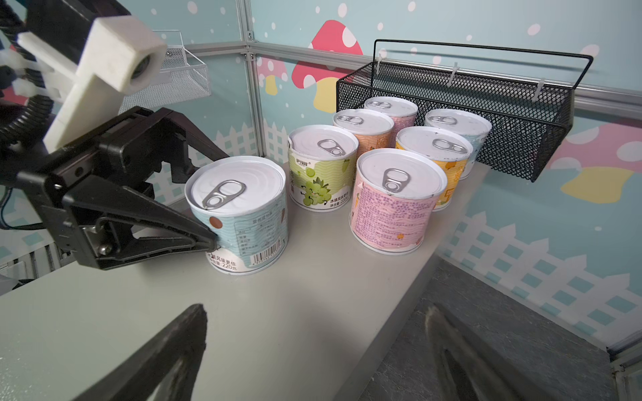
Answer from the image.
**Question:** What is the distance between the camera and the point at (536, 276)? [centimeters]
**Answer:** 53.0 cm.

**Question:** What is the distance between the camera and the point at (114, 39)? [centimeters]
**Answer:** 10.9 cm.

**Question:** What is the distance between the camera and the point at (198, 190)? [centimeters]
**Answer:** 16.7 cm.

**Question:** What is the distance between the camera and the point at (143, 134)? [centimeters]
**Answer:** 17.1 cm.

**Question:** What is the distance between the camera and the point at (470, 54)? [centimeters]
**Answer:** 45.3 cm.

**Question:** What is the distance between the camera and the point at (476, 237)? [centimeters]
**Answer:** 58.7 cm.

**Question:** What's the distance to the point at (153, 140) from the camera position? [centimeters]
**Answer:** 18.4 cm.

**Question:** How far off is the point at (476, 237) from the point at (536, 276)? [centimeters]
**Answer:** 13.8 cm.

